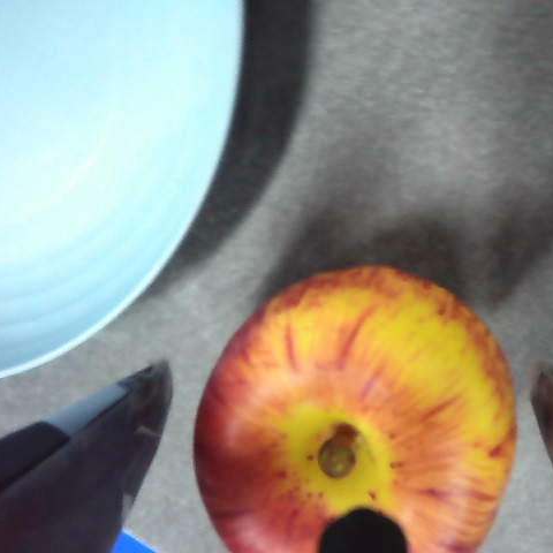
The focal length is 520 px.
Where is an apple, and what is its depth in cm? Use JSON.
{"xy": [357, 403], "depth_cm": 9.6}
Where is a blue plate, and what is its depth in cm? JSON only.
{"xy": [82, 161], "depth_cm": 15.1}
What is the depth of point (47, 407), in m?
0.17
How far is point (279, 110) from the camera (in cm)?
14.7
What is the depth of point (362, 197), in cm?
14.9
